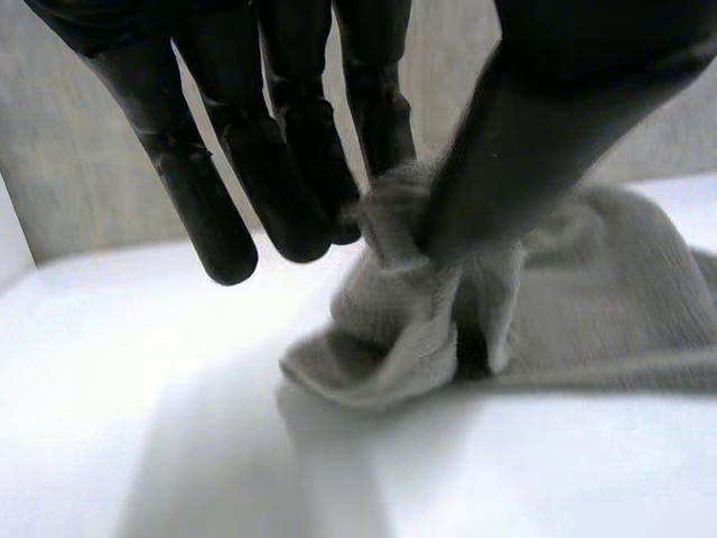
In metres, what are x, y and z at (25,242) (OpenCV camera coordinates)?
(-0.448, -0.040, 0.584)

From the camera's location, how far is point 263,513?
20.1 centimetres

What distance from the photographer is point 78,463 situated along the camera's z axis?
0.237 meters

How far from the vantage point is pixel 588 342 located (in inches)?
10.79

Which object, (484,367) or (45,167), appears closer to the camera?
(484,367)

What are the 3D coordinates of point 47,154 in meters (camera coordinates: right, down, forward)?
(-0.410, -0.156, 0.573)

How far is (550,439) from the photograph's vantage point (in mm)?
222

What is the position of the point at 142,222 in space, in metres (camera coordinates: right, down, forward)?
(-0.311, -0.072, 0.627)

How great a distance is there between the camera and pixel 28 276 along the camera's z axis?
0.558 meters

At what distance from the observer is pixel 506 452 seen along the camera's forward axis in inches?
8.61

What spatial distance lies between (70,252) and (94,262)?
0.248ft

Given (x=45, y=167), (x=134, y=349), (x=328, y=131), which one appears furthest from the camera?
(x=45, y=167)

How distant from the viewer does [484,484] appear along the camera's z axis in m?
0.203

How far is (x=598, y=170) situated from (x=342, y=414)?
0.702 metres

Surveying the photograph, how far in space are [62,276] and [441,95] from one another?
0.572 meters

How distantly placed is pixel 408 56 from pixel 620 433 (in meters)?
0.566

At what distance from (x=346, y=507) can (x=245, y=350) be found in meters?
0.164

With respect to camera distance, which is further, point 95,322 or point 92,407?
point 95,322

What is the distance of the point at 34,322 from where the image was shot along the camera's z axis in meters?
0.416

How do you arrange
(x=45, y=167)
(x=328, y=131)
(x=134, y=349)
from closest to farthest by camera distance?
1. (x=328, y=131)
2. (x=134, y=349)
3. (x=45, y=167)

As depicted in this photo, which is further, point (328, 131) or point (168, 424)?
point (168, 424)

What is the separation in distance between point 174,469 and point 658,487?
9.11 inches

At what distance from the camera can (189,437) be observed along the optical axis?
9.83 inches
